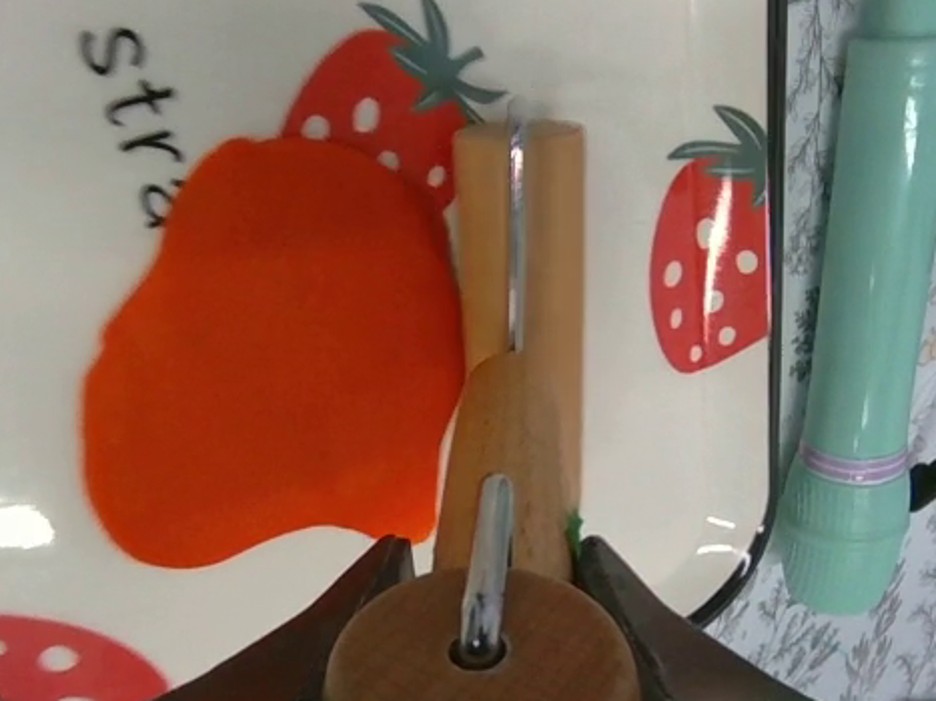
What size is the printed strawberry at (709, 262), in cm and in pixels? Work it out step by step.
Real span: about 7.3 cm
Endpoints: (709, 141), (709, 367)
Span in the image = 367 - 141 = 226 px
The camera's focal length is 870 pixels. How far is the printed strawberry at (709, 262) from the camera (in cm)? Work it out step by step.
Depth = focal length * real span / span in the image = 870 * 7.3 / 226 = 28.1 cm
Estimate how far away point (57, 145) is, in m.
0.167
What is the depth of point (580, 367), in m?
0.219
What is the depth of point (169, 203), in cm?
18.1
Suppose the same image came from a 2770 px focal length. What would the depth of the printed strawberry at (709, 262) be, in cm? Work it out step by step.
Depth = focal length * real span / span in the image = 2770 * 7.3 / 226 = 89.5 cm
